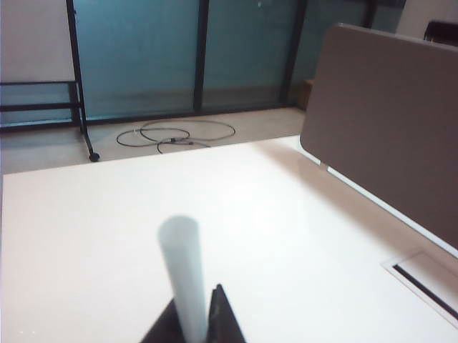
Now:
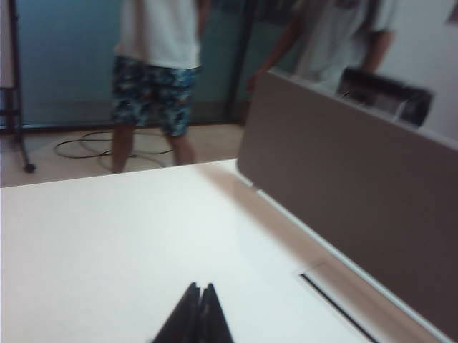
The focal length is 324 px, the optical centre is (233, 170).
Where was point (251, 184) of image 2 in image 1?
[319, 161]
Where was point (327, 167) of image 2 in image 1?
[424, 131]
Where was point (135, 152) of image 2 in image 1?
[193, 139]
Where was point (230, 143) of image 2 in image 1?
[288, 127]
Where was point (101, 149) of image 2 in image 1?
[160, 138]
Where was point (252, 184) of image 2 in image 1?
[320, 161]
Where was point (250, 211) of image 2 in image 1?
[321, 191]
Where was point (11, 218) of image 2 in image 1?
[60, 199]
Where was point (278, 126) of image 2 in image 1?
[354, 86]
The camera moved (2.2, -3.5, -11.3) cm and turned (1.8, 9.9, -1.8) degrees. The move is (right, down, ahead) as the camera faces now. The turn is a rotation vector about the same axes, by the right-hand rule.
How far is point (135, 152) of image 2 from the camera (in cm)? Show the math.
Match in image 1: (193, 139)
Lens distortion: small
Without the rotation = (193, 139) rotated by (-1.8, -9.9, 1.8) degrees = (135, 146)
Disparity in y = 146 - 152 = -6 px, too small to triangulate
Estimated depth ≈ 261.1 cm
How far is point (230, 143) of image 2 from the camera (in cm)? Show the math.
Match in image 1: (288, 127)
Lens distortion: small
Without the rotation = (288, 127) rotated by (-1.8, -9.9, 1.8) degrees = (233, 139)
Disparity in y = 139 - 143 = -4 px, too small to triangulate
Estimated depth ≈ 323.2 cm
